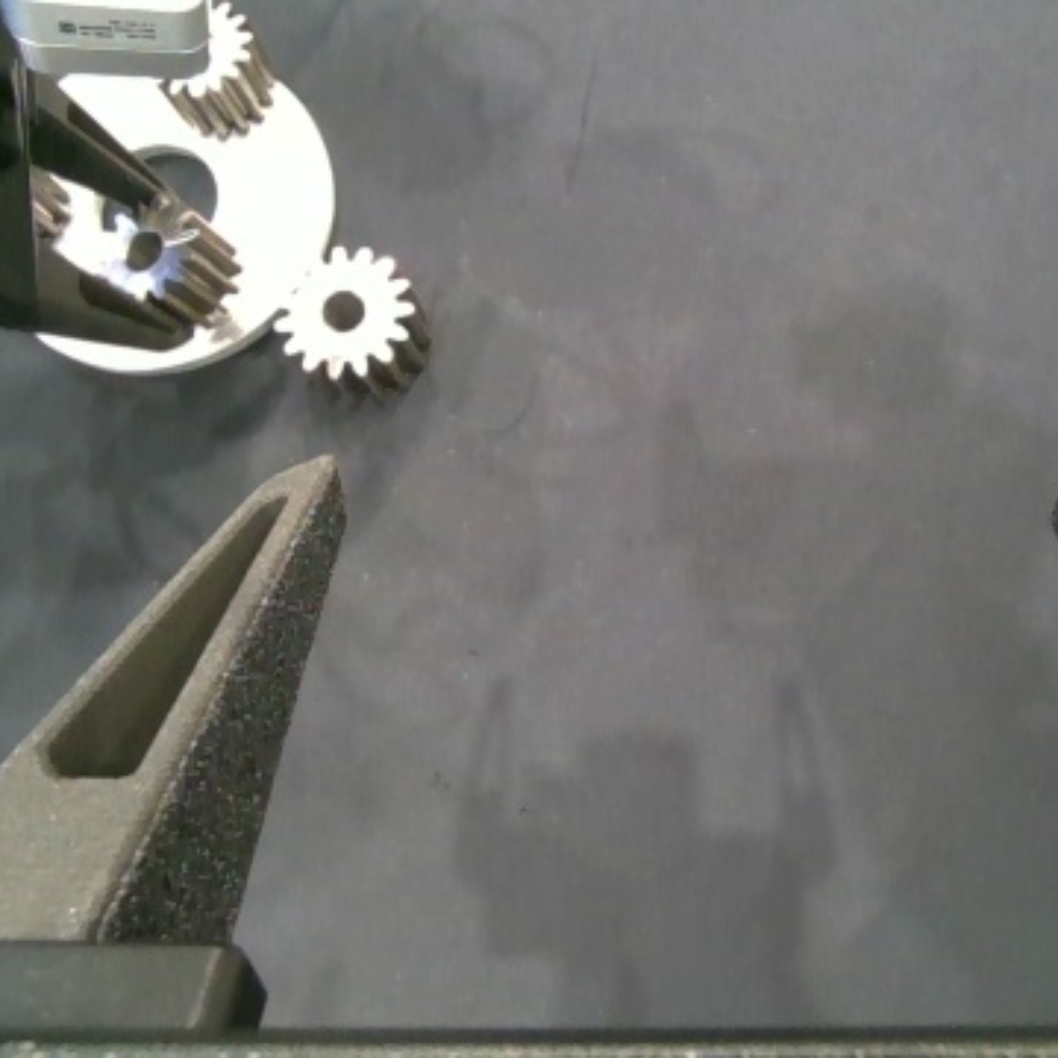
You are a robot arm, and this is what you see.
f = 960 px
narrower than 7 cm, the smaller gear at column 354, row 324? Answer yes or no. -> yes
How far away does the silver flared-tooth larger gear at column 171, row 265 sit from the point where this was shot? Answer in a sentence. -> The depth is 33.6 cm.
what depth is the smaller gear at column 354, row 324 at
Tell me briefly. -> Estimated at 36.5 cm.
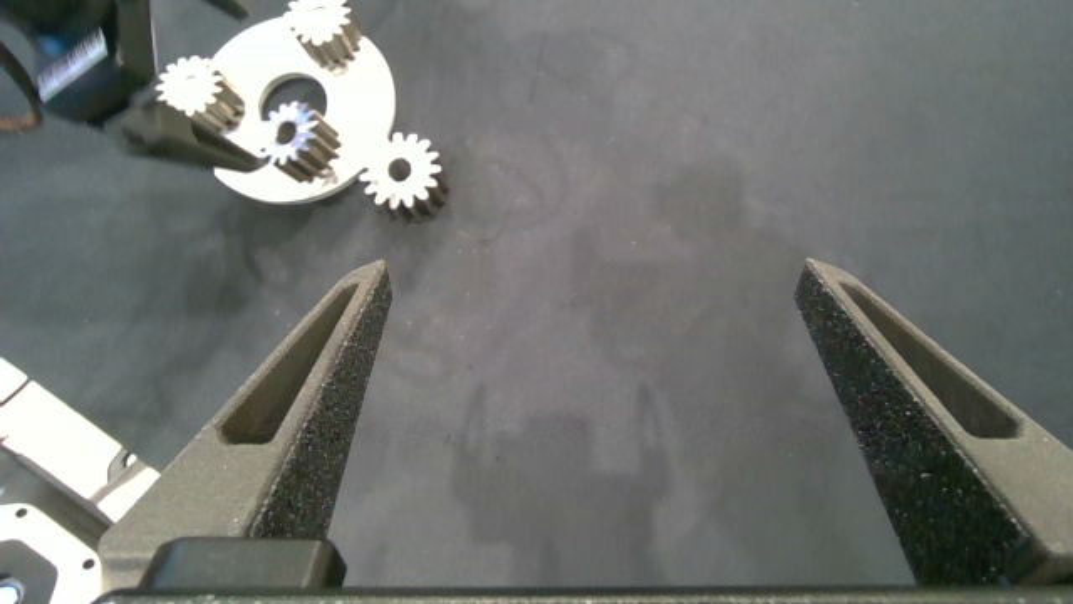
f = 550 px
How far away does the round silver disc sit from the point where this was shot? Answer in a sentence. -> The depth is 37.6 cm.
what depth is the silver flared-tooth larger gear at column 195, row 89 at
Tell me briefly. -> Estimated at 34.4 cm.
